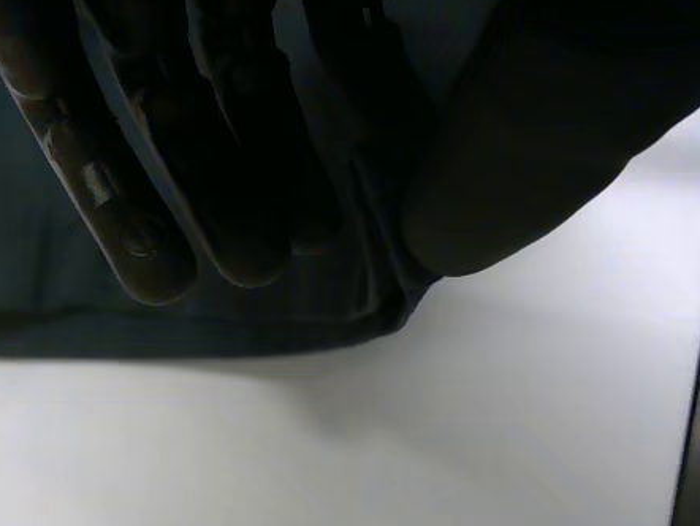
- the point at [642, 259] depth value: 0.248 m.
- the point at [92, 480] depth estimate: 0.269 m.
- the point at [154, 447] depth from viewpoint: 0.267 m.
